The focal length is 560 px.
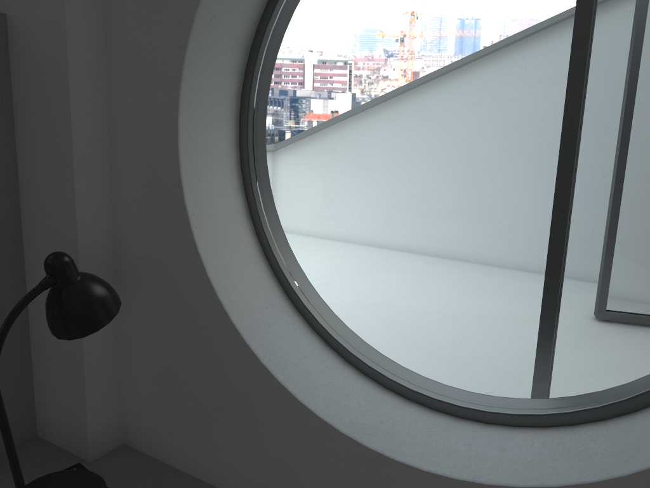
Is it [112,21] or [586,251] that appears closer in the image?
[112,21]

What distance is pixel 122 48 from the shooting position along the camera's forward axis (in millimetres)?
1608

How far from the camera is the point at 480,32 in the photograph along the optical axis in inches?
1223

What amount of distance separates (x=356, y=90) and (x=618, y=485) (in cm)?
3207

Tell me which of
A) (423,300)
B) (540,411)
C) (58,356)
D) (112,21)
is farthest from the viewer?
(423,300)

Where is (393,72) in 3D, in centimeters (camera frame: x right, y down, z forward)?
(387, -874, 3188)

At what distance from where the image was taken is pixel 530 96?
20019 mm

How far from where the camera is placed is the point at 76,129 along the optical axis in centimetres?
159

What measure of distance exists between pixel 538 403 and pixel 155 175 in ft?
58.1

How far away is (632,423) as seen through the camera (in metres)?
1.25

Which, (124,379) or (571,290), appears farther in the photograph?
(571,290)

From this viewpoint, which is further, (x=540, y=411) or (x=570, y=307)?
(x=570, y=307)

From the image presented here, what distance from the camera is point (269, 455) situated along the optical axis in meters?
1.55

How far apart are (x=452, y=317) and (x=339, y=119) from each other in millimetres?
8516

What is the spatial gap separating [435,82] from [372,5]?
40.3ft

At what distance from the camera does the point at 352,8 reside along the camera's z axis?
31024 mm

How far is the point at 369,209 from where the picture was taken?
21873 millimetres

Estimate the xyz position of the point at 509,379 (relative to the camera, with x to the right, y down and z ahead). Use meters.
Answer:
(5.98, 4.94, 18.25)

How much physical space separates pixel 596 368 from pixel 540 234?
16.8 m

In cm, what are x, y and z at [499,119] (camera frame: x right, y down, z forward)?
(635, -393, 2050)

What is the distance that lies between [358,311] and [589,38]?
11.4 m

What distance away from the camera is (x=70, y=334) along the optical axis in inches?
53.0

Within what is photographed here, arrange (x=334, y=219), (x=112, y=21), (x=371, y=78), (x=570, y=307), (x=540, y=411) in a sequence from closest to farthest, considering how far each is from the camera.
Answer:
(x=540, y=411)
(x=112, y=21)
(x=334, y=219)
(x=371, y=78)
(x=570, y=307)
